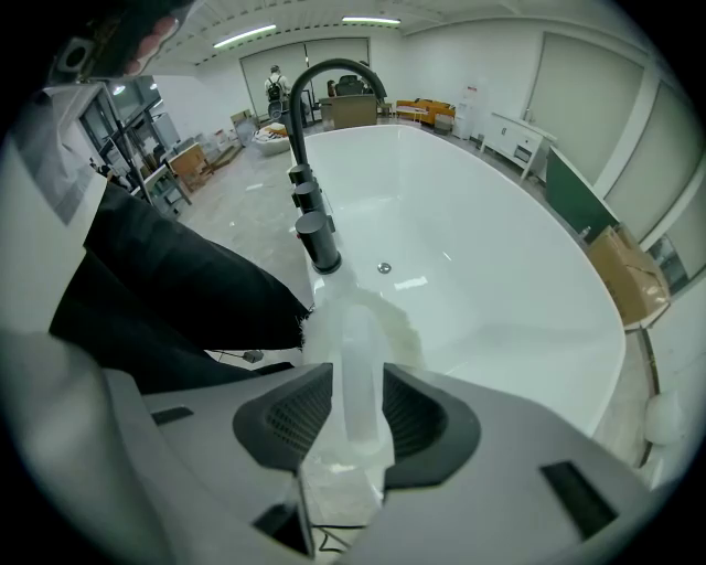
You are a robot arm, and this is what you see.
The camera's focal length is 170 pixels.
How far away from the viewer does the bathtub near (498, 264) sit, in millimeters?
540
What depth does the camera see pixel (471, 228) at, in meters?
0.621
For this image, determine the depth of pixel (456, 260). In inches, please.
29.5
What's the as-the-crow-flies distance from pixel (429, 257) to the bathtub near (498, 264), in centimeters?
34.3
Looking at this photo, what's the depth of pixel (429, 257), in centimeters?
82.9
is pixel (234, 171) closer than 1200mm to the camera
nope
